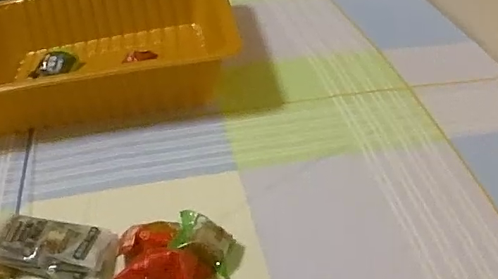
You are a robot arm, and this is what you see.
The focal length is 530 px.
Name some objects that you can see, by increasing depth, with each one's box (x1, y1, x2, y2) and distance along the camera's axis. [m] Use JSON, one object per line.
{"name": "red candy", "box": [118, 221, 178, 259], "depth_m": 0.329}
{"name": "green candy", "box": [29, 50, 80, 78], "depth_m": 0.519}

